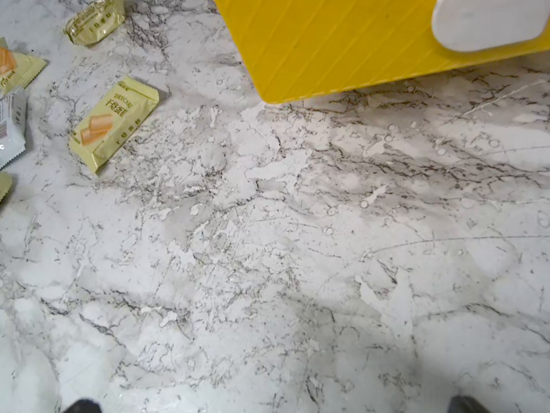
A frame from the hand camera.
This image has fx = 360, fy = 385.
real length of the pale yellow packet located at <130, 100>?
8.1 cm
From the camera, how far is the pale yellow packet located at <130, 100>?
31.9 cm
